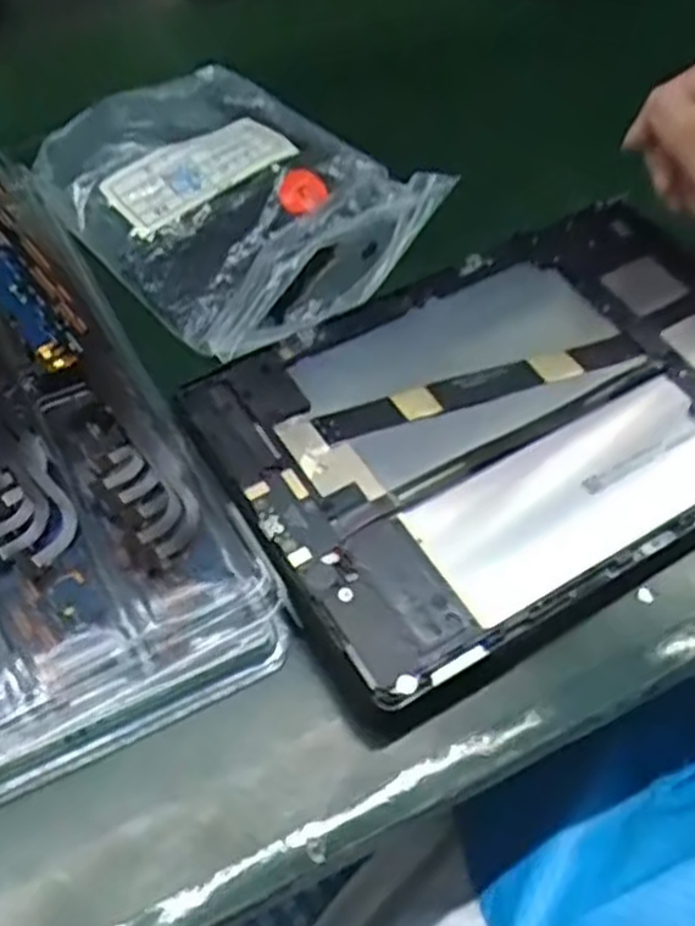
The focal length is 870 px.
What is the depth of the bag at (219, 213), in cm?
41.9
